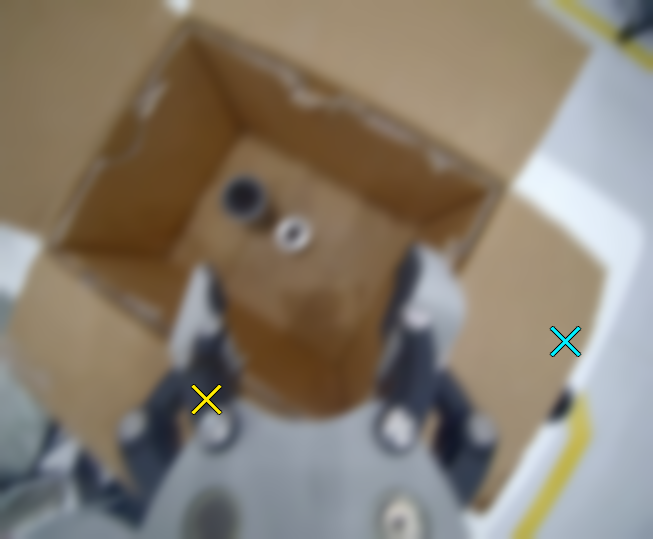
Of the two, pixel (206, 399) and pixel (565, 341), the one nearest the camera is pixel (206, 399).
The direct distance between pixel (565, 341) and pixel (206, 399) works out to 9.8 inches.
